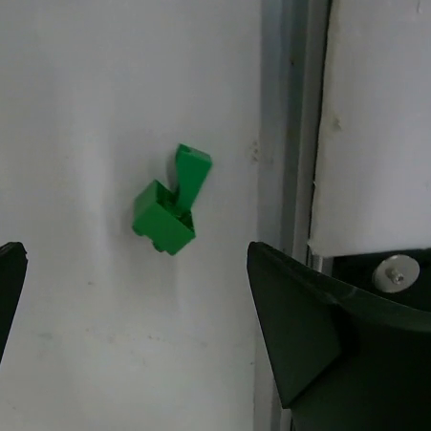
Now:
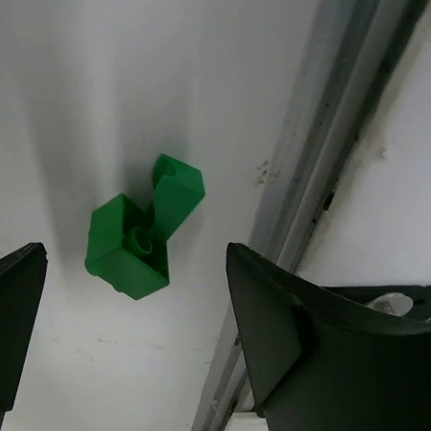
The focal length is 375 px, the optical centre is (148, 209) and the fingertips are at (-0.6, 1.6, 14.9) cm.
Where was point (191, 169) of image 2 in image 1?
[202, 153]
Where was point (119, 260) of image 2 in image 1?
[156, 213]
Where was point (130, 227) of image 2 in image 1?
[163, 199]
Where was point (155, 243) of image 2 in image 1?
[182, 212]
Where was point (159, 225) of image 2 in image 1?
[183, 195]
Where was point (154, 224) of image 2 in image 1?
[179, 196]
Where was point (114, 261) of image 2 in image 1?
[152, 215]
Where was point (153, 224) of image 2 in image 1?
[179, 197]
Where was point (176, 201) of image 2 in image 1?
[193, 170]
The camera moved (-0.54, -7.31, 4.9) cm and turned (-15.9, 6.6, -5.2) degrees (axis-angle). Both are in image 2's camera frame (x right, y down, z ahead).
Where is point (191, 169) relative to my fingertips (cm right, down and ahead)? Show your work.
Same point in image 1: (202, 153)
Lens distortion: small
Corrected for the turn = (202, 153) rotated by (15.9, -6.6, 5.2) degrees = (171, 44)
Shift in y = 44 - 169 = -125 px
Pixels from centre = 44 - 209 = -165 px
Depth = (focal length × move down - pixels from centre × move ahead) / shift = (375 × (-7.31) - (-165) × 4.9) / (-125) = (-2741.25 - (-808.5)) / (-125) = -1932.75 / (-125) = 15.5 cm
Right of the camera = (x - centre x) × depth / focal length = (191 - 148) × 15.5 / 375 = 1.8 cm
Down from the camera = (y - centre y) × depth / focal length = (169 - 209) × 15.5 / 375 = -1.7 cm
Offset = (right, down, depth) - fingertips = (1.8, -1.7, 15.5) - (-0.6, 1.6, 14.9) = (2.4, -3.3, 0.6) cm
If I closed now, would that point be between the fingertips? no
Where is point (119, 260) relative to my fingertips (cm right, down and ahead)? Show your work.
Same point in image 1: (156, 213)
Lens distortion: small
Corrected for the turn = (156, 213) rotated by (15.9, -6.6, 5.2) degrees = (116, 105)
Shift in y = 105 - 260 = -155 px
Pixels from centre = 105 - 209 = -104 px
Depth = (focal length × move down - pixels from centre × move ahead) / shift = (375 × (-7.31) - (-104) × 4.9) / (-155) = (-2741.25 - (-509.6)) / (-155) = -2231.65 / (-155) = 14.4 cm
Right of the camera = (x - centre x) × depth / focal length = (119 - 148) × 14.4 / 375 = -1.1 cm
Down from the camera = (y - centre y) × depth / focal length = (260 - 209) × 14.4 / 375 = 2.0 cm
Offset = (right, down, depth) - fingertips = (-1.1, 2.0, 14.4) - (-0.6, 1.6, 14.9) = (-0.5, 0.4, -0.5) cm
If I closed now, would that point be between the fingertips? yes
